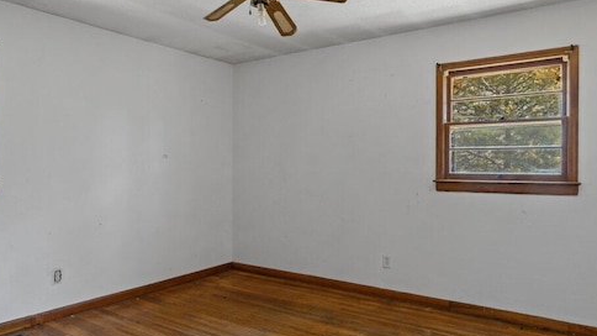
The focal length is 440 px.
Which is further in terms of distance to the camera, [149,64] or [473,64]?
[149,64]

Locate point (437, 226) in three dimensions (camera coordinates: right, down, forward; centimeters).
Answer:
(129, 54, 403)

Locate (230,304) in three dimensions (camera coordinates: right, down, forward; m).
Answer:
(-0.65, 1.29, 4.10)

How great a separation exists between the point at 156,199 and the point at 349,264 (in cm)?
216

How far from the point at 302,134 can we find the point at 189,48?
1560 millimetres

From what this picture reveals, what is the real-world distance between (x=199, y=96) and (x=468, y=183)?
310cm

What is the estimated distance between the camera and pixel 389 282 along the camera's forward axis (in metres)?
4.32

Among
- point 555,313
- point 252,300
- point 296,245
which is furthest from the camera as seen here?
point 296,245

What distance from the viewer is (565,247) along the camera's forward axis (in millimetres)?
3416

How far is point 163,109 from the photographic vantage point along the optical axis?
15.4ft

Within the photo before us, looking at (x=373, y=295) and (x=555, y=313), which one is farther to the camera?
(x=373, y=295)

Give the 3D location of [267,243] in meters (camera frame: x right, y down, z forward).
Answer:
(-0.38, 0.91, 5.22)

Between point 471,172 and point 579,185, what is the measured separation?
825 mm

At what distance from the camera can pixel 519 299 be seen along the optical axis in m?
3.61

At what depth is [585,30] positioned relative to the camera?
10.9ft

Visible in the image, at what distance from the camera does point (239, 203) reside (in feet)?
18.0

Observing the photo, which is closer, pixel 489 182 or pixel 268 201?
pixel 489 182

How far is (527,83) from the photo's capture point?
362 cm

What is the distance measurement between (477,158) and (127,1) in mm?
3194

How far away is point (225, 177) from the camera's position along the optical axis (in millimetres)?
5455

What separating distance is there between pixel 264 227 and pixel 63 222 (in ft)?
7.23

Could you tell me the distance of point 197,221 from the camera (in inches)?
200

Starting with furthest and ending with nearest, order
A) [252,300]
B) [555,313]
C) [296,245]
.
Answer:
[296,245] > [252,300] > [555,313]
